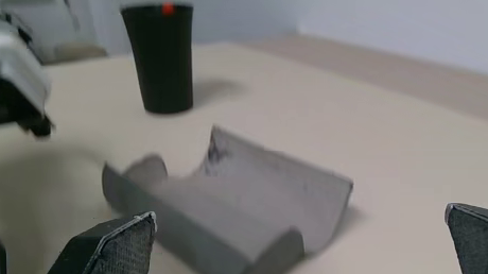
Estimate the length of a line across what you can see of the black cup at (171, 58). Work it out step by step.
Physical size ≈ 6.7 cm
Opposite edges: (135, 58), (191, 58)
Size in the image = 191 - 135 = 56 px
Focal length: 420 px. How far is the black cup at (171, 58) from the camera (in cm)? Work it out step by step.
Depth = focal length * physical size / size in the image = 420 * 6.7 / 56 = 50.2 cm
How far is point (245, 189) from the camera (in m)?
0.34
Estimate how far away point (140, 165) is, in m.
0.32
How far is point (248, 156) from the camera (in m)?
0.35
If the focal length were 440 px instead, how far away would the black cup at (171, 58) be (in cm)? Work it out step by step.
Depth = focal length * physical size / size in the image = 440 * 6.7 / 56 = 52.6 cm
